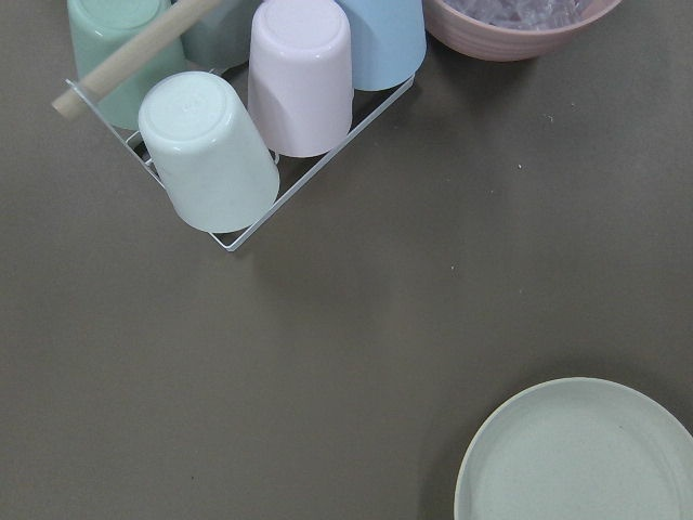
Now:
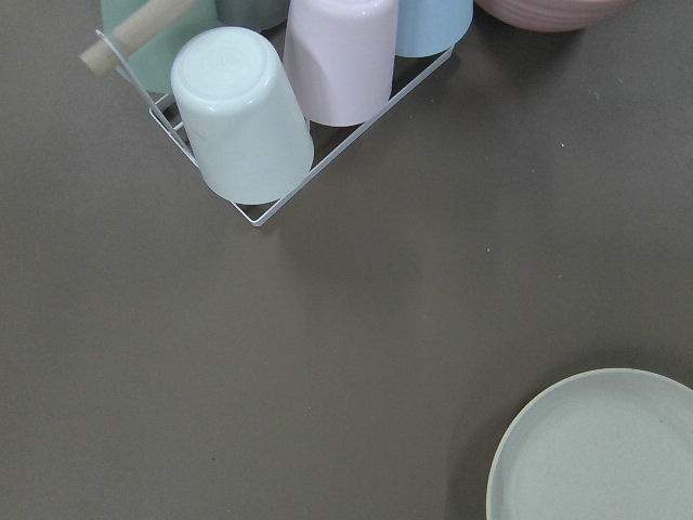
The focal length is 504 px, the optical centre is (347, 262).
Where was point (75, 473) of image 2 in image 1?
[58, 497]
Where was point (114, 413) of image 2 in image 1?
[95, 436]
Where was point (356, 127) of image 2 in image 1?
[321, 156]
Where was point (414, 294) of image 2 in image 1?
[382, 312]
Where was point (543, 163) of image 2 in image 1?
[501, 183]
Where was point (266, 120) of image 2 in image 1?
[229, 157]
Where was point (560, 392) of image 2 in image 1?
[522, 402]
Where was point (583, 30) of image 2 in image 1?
[536, 58]
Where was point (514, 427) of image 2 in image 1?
[479, 437]
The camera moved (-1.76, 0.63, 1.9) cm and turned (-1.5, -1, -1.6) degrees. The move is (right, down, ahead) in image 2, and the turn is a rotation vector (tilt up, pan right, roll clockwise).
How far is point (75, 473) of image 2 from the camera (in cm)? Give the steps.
Match in image 1: (58, 497)
Lens distortion: small
Without the rotation = (58, 497) rotated by (1.5, 1, 1.6) degrees = (67, 471)
Shift in x = 67 - 75 = -8 px, too small to triangulate
Depth ≈ 37.7 cm
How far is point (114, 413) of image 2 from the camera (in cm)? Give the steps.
Match in image 1: (95, 436)
Lens distortion: small
Without the rotation = (95, 436) rotated by (1.5, 1, 1.6) degrees = (103, 413)
Shift in x = 103 - 114 = -11 px
Pixels from centre = 103 - 347 = -244 px
Depth = (focal length * move right - pixels from centre * move ahead) / shift = (504 * (-1.76) - (-244) * 1.9) / (-11) = (-887.04 - (-463.6)) / (-11) = -423.44 / (-11) = 38.5 cm
